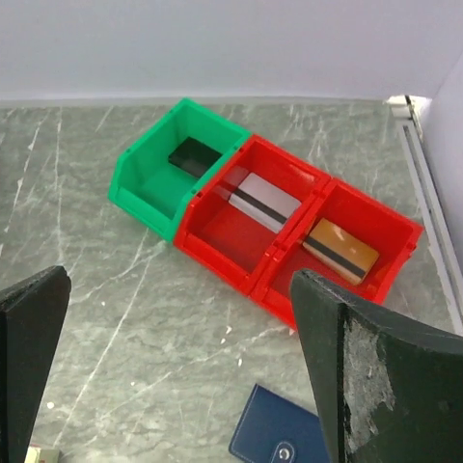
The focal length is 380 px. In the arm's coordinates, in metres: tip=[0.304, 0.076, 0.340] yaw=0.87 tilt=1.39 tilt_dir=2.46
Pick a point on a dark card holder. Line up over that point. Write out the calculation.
Dark card holder: at (277, 431)
Going straight down, the gripper lands at: (211, 382)
Error right in the picture ≈ 0.069 m
Error up in the picture ≈ -0.051 m
Picture right, in the arm's axes = (cos(yaw), sin(yaw)) = (cos(0.87), sin(0.87)) = (0.645, 0.764)
Picture up, in the arm's axes = (-sin(yaw), cos(yaw)) = (-0.764, 0.645)
Move = error right × picture right + error up × picture up = 0.069 × (0.645, 0.764) + (-0.051) × (-0.764, 0.645) = (0.083, 0.020) m
Goal = tip + move = (0.304, 0.076) + (0.083, 0.020) = (0.387, 0.096) m
Length of the move = √(0.083² + 0.020²) = 0.085 m
Lined up before moving (within 0.02 m)? 0.085 ≥ 0.02, so no
